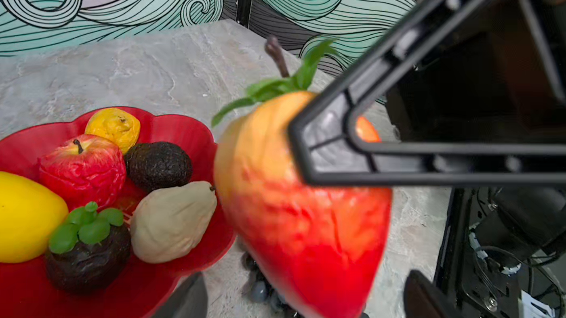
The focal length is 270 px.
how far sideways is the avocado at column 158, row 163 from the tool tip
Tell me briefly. Close to 160 mm to the left.
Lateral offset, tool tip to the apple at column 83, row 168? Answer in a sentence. I'd say 210 mm to the left.
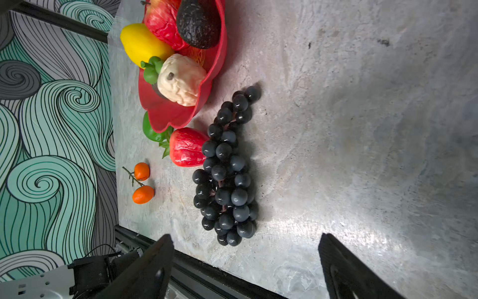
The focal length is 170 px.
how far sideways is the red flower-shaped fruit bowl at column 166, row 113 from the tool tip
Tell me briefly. Close to 134 mm to the left.
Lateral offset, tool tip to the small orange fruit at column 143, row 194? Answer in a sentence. I'd say 231 mm to the left.
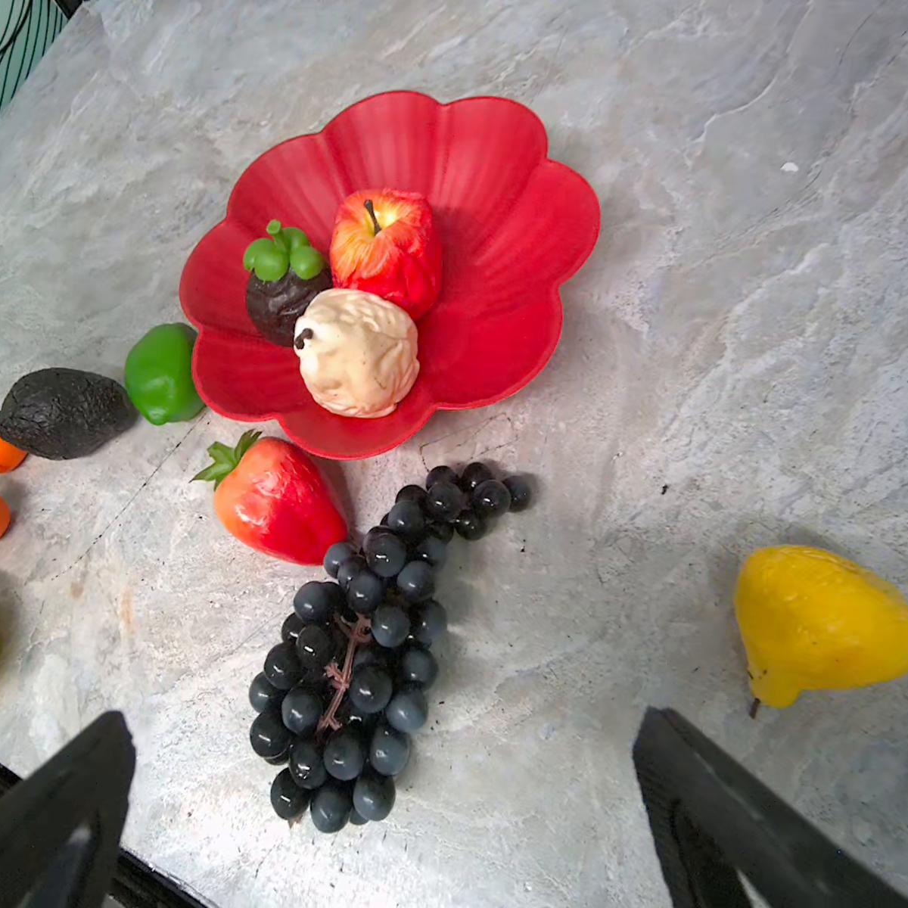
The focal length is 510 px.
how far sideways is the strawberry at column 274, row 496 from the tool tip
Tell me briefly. Close to 53 mm to the left.
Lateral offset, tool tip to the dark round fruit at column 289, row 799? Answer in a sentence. I'd say 39 mm to the left.
